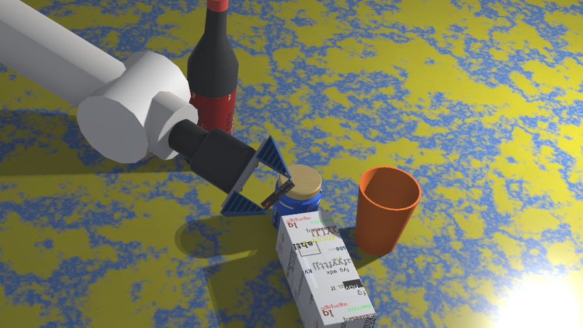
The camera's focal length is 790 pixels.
1. Who's farther from the camera here, the battery at (x=278, y=194) or the box at (x=322, y=273)?
box
2. What's the distance to the cup at (x=379, y=220) from the camera position (meters)? Just the number.
1.117
3. what is distance of point (x=409, y=155) to the camera
(Unit: meters) Just the number.
1.359
